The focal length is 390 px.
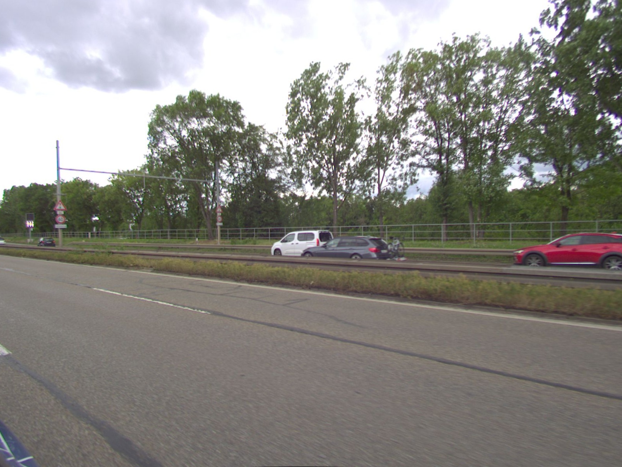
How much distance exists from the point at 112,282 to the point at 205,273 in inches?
121

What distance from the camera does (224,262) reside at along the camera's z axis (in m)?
14.4

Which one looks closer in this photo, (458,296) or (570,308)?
(570,308)

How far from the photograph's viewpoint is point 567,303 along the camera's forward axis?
23.4 feet

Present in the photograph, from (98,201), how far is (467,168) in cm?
6904

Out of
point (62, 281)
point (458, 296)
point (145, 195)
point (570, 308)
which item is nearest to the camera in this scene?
point (570, 308)

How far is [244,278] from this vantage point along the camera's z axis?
496 inches

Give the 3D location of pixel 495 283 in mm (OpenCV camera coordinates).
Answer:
(3743, 986, 7982)

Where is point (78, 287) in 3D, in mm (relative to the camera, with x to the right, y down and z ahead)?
(-6673, 1501, 10946)

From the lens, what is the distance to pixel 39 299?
905cm

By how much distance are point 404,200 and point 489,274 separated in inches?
1133

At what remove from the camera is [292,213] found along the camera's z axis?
1822 inches

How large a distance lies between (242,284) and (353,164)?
2489 cm

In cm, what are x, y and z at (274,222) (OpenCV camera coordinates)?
(-408, -121, 4332)

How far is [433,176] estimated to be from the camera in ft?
101

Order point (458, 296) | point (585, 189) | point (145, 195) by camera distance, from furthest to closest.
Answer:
point (145, 195) → point (585, 189) → point (458, 296)

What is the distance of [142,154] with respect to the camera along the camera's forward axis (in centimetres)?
3767

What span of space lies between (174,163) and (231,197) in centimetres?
815

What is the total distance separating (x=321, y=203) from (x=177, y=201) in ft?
71.9

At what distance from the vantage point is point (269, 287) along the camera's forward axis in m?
11.0

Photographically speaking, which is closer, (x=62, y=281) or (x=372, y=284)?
(x=372, y=284)

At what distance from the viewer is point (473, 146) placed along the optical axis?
28941mm

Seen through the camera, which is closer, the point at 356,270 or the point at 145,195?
the point at 356,270
